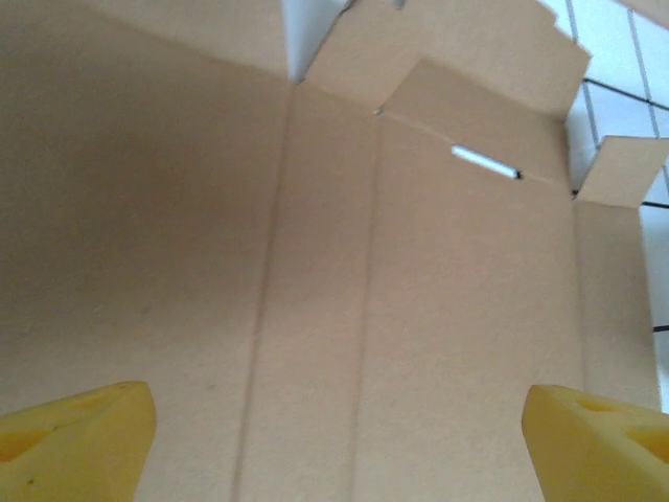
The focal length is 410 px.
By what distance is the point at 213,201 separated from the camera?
17.1cm

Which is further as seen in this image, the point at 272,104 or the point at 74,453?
the point at 272,104

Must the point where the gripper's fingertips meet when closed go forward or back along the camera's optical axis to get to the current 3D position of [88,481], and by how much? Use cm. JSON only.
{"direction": "back", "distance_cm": 2.3}

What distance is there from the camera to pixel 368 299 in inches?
7.74

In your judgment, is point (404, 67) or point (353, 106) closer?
point (353, 106)

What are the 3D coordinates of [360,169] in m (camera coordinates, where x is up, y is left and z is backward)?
(0.042, -0.014, -0.209)

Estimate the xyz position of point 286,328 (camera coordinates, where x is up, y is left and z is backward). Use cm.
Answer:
(-3.2, 1.9, -17.5)

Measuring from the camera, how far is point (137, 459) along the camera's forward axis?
88mm

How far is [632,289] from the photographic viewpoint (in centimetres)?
30.3

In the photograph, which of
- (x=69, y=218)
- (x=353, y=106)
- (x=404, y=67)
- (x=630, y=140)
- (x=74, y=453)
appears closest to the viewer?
(x=74, y=453)

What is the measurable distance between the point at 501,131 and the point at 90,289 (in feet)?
0.813

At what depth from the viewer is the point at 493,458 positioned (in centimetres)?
21.3

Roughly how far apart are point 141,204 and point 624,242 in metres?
0.332

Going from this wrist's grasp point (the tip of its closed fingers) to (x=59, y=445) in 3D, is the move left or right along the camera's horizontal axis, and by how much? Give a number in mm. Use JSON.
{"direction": "left", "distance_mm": 45}

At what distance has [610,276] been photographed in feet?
0.960

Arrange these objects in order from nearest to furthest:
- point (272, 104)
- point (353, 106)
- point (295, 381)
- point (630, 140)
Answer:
point (295, 381)
point (272, 104)
point (353, 106)
point (630, 140)

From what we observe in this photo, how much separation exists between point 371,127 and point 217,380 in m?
0.145

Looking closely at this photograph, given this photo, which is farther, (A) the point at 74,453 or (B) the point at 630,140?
(B) the point at 630,140

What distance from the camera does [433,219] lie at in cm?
22.6

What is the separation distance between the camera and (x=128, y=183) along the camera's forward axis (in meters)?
0.158

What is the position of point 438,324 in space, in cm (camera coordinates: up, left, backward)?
(-3.7, -5.5, -21.3)

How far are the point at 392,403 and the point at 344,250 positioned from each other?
0.074 meters

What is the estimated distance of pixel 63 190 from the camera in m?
0.147

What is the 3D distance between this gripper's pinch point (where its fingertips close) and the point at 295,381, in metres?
0.083

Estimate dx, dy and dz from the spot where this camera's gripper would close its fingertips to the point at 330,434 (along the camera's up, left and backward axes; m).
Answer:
(-0.043, 0.002, -0.081)

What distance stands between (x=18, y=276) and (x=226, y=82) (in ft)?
0.370

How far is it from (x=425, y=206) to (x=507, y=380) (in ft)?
0.348
